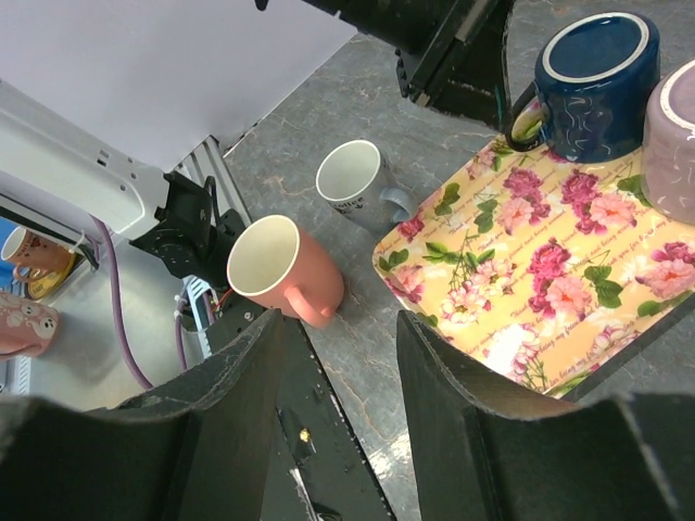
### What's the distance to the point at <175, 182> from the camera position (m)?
0.439 m.

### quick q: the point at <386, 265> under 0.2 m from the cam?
No.

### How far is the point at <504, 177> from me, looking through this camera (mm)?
406 mm.

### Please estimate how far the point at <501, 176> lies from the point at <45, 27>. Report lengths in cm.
60.3 cm.

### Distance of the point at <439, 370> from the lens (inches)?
3.6 in.

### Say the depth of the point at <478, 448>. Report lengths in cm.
6.1 cm.

